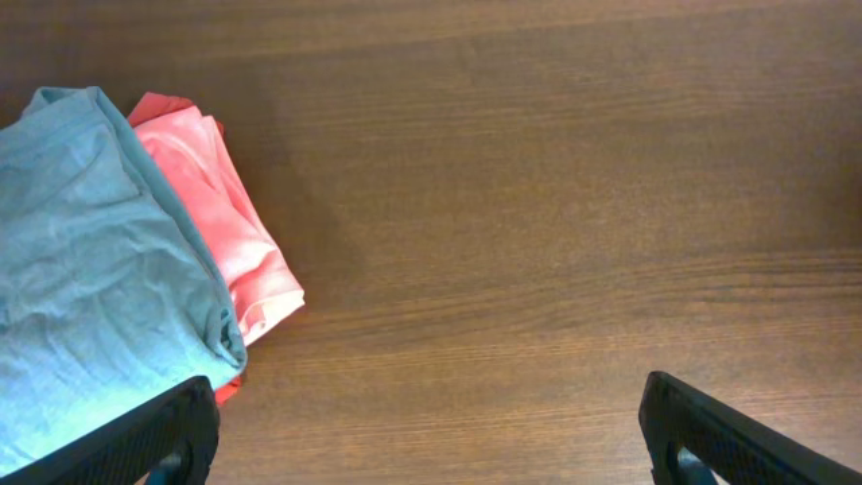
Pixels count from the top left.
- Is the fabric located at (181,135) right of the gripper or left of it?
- left
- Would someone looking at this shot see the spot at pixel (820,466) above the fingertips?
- no
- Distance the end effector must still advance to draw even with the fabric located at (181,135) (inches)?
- 9.5 in
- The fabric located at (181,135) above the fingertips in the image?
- yes
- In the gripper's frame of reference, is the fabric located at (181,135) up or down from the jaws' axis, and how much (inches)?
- up 0.2 in
